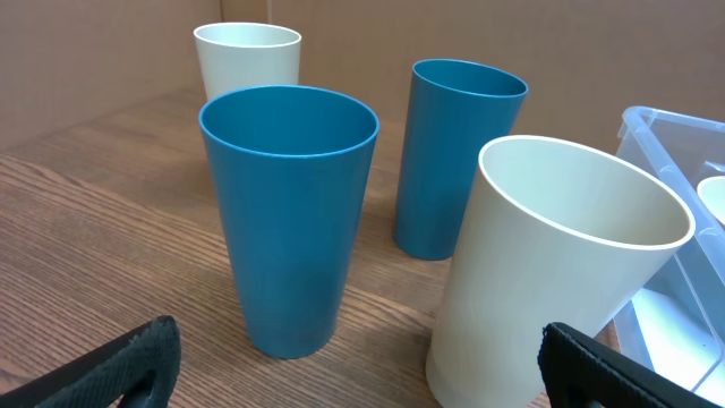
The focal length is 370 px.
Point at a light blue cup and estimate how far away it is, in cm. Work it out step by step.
Position in the image: (290, 134)
Endpoints: (281, 85), (334, 326)
Span in the image = sqrt((334 - 281)^2 + (326 - 85)^2) = 247 px
Real span: about 16.4 cm
Depth = focal length * real span / span in the image = 370 * 16.4 / 247 = 24.6 cm
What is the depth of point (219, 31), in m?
0.346
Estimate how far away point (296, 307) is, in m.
0.218
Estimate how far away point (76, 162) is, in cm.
42.3
